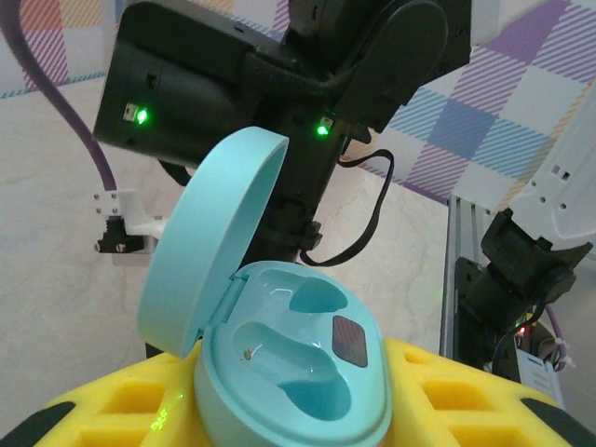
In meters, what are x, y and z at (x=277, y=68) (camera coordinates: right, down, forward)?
(-0.006, -0.068, 0.158)

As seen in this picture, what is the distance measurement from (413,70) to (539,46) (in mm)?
563

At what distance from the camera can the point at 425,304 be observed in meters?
0.449

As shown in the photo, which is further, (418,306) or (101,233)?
(418,306)

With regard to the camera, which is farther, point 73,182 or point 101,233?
point 73,182

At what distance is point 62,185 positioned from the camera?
0.439 meters

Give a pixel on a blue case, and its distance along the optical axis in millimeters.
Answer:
(289, 372), 72 millimeters

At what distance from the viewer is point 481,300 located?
1.398 feet

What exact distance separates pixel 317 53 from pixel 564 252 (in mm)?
321

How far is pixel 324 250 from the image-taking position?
47.7cm

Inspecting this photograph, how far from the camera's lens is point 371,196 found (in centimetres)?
62.2

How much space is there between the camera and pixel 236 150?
0.226ft

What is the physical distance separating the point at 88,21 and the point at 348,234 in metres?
0.626

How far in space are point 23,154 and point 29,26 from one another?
0.267 meters

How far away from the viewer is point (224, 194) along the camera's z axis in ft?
0.203

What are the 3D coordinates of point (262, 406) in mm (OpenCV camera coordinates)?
(-5, 29, 57)

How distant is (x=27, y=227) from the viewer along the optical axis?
37.6cm

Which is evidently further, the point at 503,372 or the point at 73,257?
the point at 503,372
